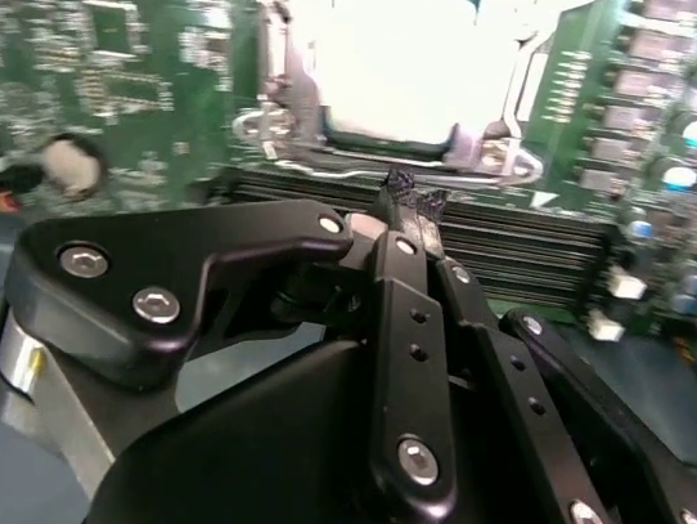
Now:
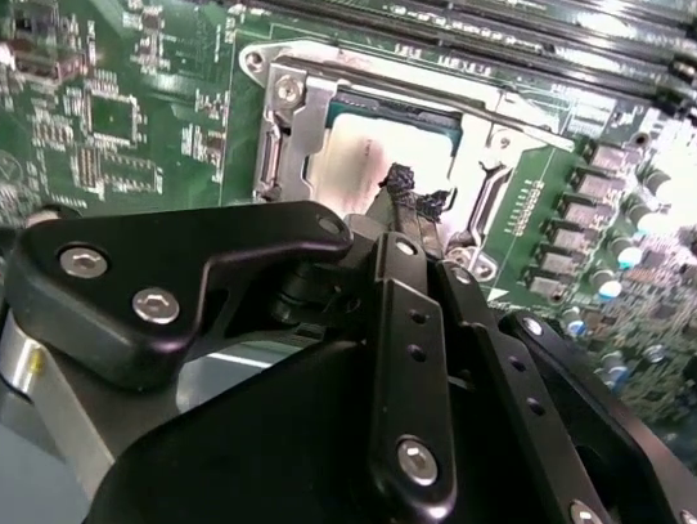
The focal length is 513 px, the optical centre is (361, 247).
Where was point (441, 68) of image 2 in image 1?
out of view
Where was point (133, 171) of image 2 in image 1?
[140, 89]
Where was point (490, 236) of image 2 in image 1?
[529, 125]
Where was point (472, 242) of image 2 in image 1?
[508, 134]
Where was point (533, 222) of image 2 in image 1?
[577, 103]
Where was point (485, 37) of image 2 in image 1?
out of view
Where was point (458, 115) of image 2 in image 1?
out of view
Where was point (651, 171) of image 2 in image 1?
out of view
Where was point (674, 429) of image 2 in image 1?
out of view
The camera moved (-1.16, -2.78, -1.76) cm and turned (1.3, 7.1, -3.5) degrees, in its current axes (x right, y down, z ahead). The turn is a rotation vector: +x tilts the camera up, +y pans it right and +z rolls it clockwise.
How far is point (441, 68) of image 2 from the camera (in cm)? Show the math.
Same point in image 1: out of view, so can't triangulate
Depth by eye ≈ 15.4 cm
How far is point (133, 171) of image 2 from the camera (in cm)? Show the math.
Same point in image 1: (140, 89)
Lens distortion: small
Without the rotation = (140, 89) rotated by (-1.3, -7.1, 3.5) degrees = (73, 76)
Disparity in y = 76 − 171 = -95 px
Pixels from centre = 76 − 247 = -171 px
Depth = (focal length × move down − pixels from centre × move ahead) / disparity = (513 × (-2.78) − (-171) × (-1.76)) / (-95) = (-1426.14 − 300.96) / (-95) = -1727.1 / (-95) = 18.2 cm
